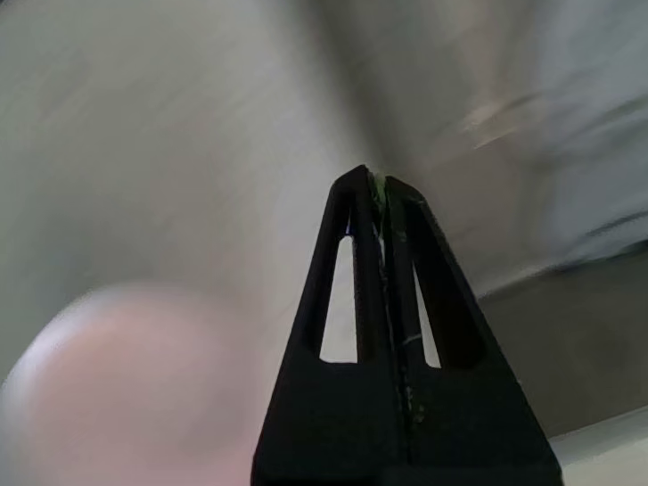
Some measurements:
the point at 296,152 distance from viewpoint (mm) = 282
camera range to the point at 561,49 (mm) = 471
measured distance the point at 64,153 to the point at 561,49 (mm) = 393
